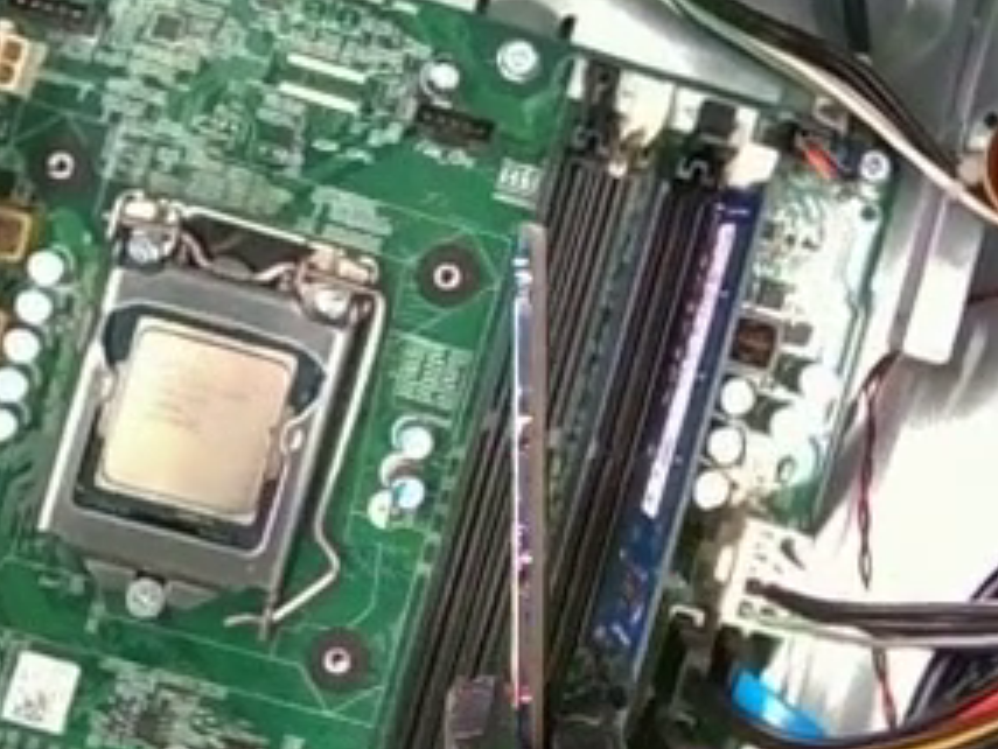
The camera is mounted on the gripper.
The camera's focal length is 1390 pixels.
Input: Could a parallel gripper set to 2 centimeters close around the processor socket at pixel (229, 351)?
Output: no
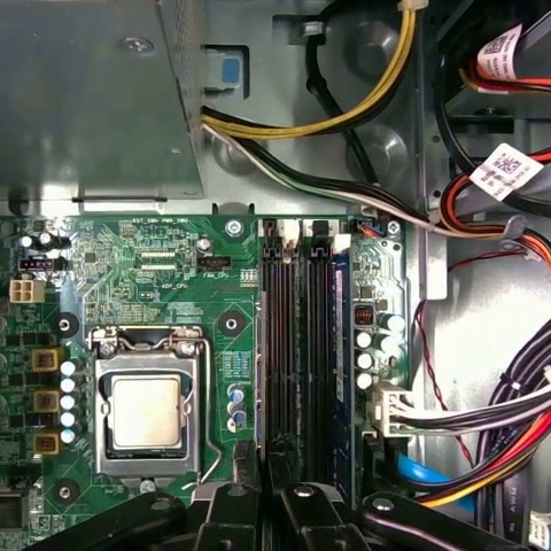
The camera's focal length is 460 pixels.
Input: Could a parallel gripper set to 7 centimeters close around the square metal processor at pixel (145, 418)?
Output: yes
